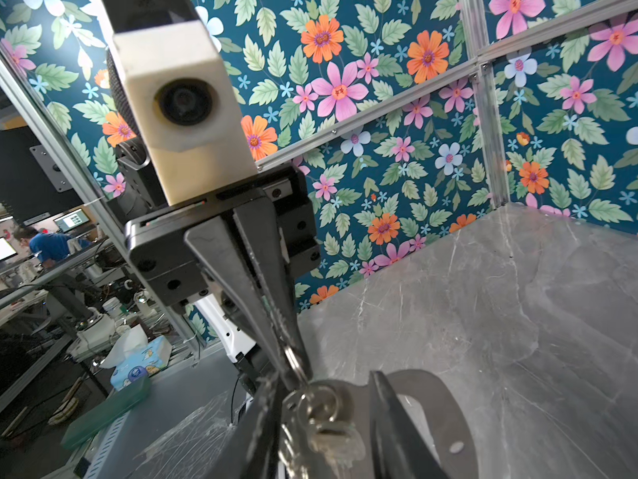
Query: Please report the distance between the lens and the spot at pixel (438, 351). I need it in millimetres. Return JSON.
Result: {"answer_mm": 493}
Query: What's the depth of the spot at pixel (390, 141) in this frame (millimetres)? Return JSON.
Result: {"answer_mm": 751}
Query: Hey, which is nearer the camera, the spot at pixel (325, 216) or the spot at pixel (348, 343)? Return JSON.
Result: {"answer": "spot at pixel (348, 343)"}
